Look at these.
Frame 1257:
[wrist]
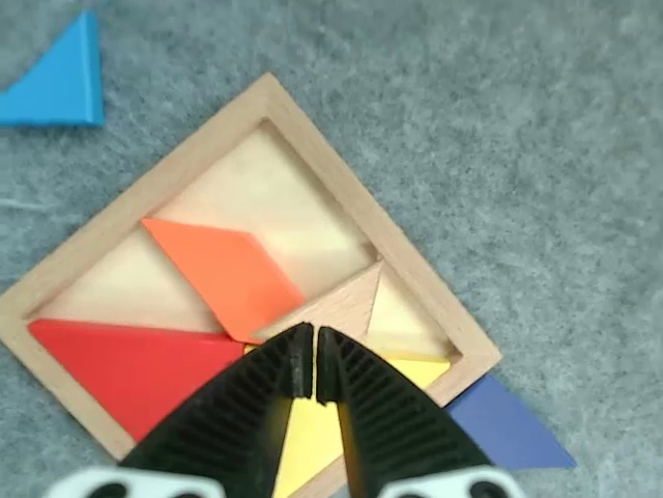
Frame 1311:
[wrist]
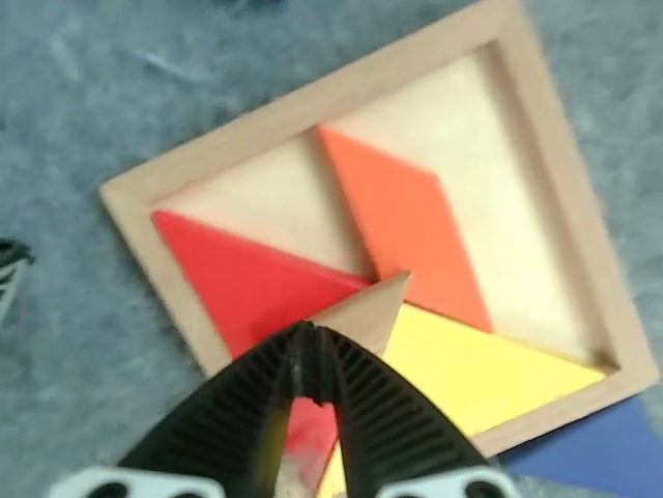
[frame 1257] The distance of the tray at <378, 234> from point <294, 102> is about 5 cm.
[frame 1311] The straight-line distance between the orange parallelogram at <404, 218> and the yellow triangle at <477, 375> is 5 cm.
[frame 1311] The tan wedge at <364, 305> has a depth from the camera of 12 cm.
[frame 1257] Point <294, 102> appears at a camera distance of 16 cm.
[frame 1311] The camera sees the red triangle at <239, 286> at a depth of 12 cm.
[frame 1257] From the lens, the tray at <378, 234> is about 15 cm away.
